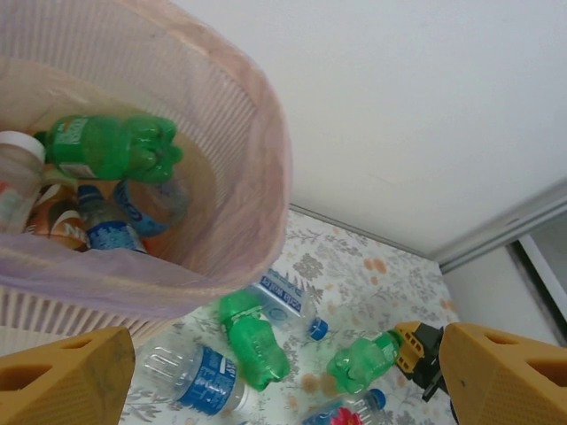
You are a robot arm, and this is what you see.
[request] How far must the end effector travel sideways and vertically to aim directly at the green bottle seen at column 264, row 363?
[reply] 0.024 m to the left and 0.289 m down, then it's aligned.
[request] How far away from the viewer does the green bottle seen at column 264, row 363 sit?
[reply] I'd estimate 0.439 m.
